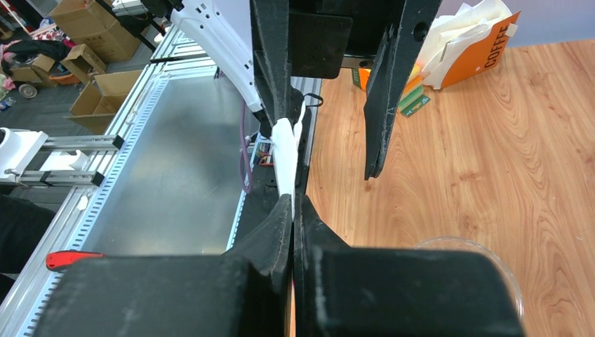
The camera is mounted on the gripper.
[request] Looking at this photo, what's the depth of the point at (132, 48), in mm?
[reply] 2821mm
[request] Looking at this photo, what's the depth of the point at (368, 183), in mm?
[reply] 550mm
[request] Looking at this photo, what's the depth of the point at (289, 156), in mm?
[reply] 156mm
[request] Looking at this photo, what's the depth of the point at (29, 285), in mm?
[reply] 609mm
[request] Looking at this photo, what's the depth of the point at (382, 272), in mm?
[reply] 33mm
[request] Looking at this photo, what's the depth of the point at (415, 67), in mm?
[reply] 589mm
